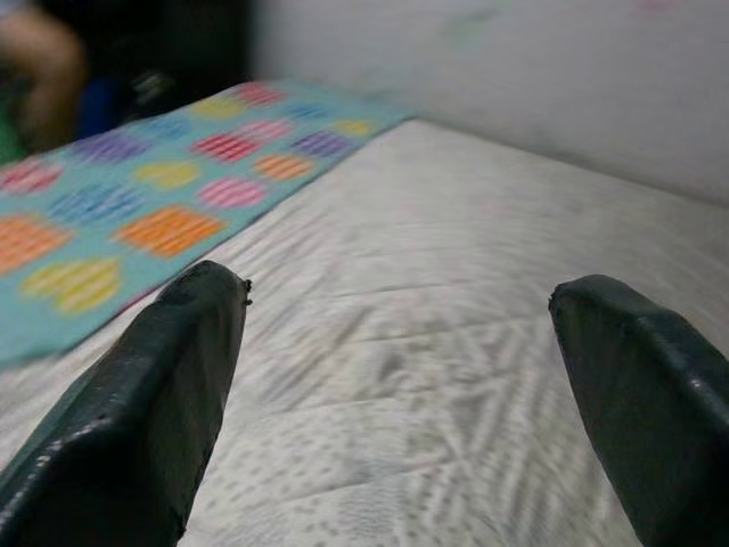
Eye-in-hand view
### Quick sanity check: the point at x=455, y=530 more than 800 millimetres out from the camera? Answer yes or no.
no

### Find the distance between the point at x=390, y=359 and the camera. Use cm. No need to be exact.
About 60 centimetres from the camera.

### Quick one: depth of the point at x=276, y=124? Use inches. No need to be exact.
I'd estimate 48 inches.

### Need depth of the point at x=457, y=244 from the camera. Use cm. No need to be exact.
Depth: 86 centimetres.

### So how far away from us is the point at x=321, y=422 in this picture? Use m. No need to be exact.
About 0.51 metres from the camera.

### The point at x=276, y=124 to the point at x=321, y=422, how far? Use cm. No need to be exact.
~91 centimetres

